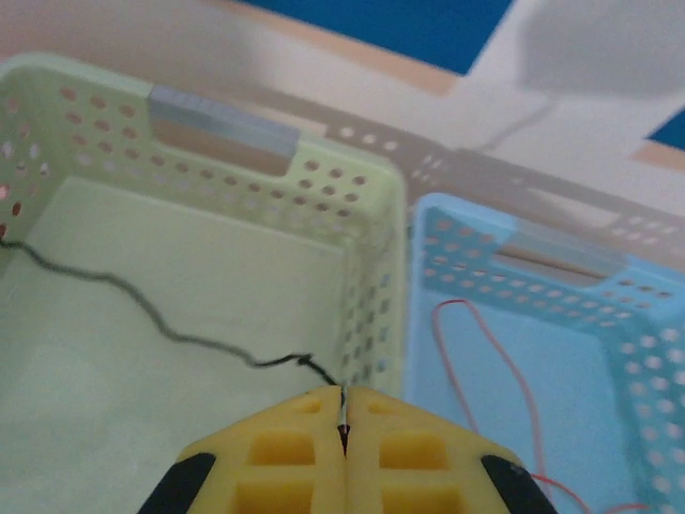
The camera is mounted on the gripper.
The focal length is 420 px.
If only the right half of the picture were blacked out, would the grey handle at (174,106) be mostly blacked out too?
no
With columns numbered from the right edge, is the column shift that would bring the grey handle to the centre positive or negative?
negative
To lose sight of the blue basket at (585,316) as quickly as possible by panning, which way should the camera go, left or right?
left
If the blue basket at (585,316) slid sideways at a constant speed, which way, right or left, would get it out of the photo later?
left
